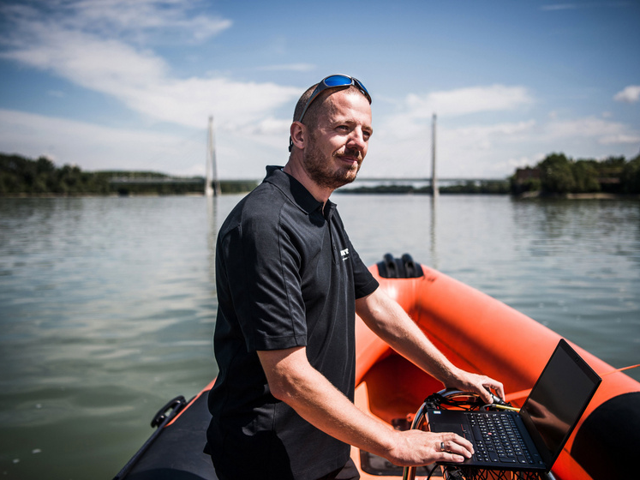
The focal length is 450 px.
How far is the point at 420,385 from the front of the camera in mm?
2626

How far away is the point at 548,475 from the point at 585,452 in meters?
0.46

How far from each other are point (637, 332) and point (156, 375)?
15.2ft

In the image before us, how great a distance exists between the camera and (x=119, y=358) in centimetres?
401

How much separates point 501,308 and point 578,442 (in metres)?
1.06

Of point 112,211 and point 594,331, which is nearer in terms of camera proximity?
point 594,331

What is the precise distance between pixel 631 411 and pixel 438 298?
4.60 ft

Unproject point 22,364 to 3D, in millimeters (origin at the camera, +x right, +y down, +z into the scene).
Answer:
(-2522, 1057, 3860)

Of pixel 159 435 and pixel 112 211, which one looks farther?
pixel 112 211

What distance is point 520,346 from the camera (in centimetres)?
201

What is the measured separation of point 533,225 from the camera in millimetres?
16853

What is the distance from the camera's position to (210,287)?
6680mm

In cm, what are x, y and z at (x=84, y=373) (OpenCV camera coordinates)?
(-192, 109, 371)

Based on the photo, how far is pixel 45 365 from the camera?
3859mm

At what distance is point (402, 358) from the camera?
2.71m

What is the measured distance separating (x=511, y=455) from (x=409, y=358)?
39 centimetres

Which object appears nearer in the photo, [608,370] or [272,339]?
[272,339]

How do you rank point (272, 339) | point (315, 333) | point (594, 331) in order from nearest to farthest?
point (272, 339)
point (315, 333)
point (594, 331)

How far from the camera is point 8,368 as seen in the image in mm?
3794

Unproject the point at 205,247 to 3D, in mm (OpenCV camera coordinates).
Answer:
(-2804, 177, 11092)

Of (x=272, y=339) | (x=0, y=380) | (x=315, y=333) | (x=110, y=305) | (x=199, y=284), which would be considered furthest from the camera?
(x=199, y=284)

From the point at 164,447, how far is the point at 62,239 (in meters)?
12.5

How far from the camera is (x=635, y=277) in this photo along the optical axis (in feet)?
23.5
